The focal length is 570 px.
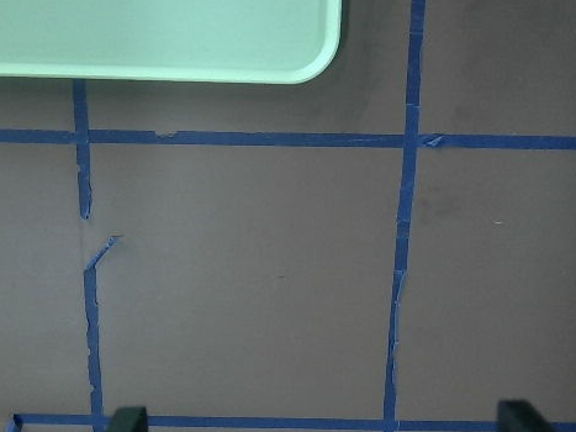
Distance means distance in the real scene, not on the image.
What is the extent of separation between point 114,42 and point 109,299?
19.6 centimetres

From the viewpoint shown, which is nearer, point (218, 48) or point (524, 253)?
point (218, 48)

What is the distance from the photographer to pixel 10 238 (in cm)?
43.7

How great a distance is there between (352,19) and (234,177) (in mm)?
141

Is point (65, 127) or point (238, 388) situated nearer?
point (65, 127)

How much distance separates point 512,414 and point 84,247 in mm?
369

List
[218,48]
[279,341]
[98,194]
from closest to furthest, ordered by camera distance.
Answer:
1. [218,48]
2. [98,194]
3. [279,341]

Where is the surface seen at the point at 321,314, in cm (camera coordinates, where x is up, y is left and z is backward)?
(-7.8, -2.6, -45.8)

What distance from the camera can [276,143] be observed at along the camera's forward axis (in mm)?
423

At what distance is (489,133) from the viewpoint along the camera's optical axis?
0.42 metres

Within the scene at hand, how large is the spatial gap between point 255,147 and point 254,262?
9.0cm

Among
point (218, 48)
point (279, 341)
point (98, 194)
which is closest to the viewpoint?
point (218, 48)

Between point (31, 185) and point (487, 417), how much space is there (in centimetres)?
41.2

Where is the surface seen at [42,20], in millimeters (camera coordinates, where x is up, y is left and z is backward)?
(137, 172, -395)

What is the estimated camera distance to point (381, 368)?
18.55 inches

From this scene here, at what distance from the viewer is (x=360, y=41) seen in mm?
405

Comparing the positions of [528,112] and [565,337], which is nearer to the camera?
[528,112]

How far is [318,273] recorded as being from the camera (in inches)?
17.69

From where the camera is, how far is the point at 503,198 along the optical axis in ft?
1.43

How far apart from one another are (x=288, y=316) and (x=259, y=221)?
82 millimetres

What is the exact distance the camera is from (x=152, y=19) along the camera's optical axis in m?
0.40

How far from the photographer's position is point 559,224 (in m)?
0.44

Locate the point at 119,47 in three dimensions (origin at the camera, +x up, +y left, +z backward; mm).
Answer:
(119, 119, -401)
